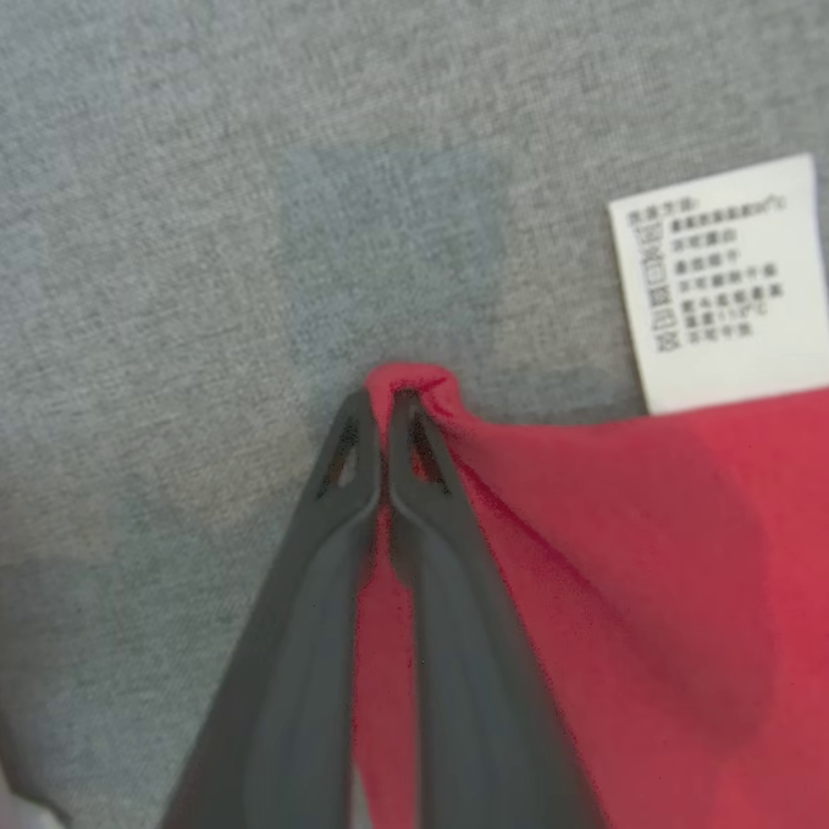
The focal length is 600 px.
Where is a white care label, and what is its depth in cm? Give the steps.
Pixel: (718, 233)
Edges: (709, 177), (748, 398)
Apparent span = sqrt((748 - 709)^2 + (398 - 177)^2) = 224 px
Real span ≈ 3.2 cm
Distance from the camera = focal length * real span / apparent span = 600 * 3.2 / 224 = 8.6 cm
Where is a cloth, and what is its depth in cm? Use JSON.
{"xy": [822, 573], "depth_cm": 8.8}
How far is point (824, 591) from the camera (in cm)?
8.8
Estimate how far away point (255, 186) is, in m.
0.088
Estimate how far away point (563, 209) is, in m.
0.085
